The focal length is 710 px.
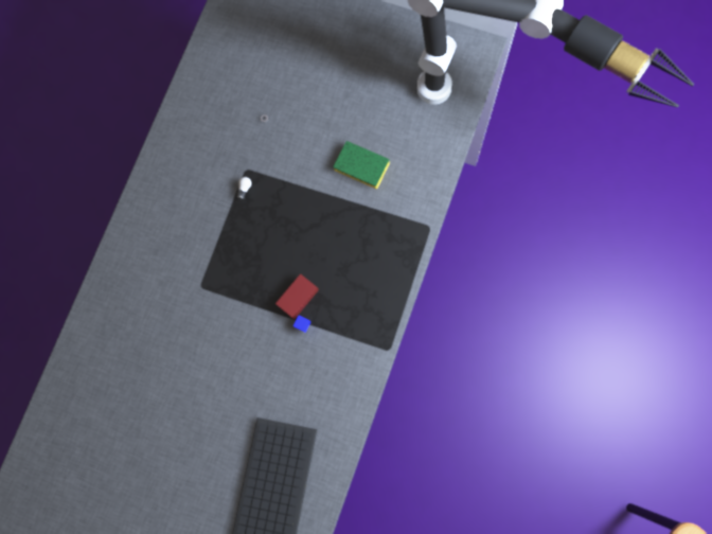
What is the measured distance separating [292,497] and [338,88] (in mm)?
920

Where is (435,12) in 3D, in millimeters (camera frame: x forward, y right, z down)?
(1277, 144, -459)

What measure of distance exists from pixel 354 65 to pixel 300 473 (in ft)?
3.058

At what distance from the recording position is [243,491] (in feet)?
4.850

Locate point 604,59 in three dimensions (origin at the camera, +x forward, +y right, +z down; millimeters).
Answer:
(1260, 441, -368)

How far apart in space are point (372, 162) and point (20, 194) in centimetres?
161.7

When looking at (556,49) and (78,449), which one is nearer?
(78,449)

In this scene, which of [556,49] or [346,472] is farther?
[556,49]

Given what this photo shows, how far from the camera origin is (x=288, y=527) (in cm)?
145.5

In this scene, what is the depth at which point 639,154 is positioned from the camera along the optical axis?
8.132 ft

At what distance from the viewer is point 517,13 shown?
128.9 cm

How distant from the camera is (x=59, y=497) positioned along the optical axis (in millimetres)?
1514

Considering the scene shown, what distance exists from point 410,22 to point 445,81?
189mm

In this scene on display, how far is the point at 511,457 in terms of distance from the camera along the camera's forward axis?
2.301 metres

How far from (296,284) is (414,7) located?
0.616 meters

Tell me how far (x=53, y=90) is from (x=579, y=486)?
2.341m

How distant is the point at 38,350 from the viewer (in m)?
2.478

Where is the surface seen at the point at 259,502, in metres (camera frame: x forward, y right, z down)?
(1.468, -0.200, 0.488)

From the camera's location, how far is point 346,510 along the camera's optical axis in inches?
90.61

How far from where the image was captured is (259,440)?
149.7 centimetres
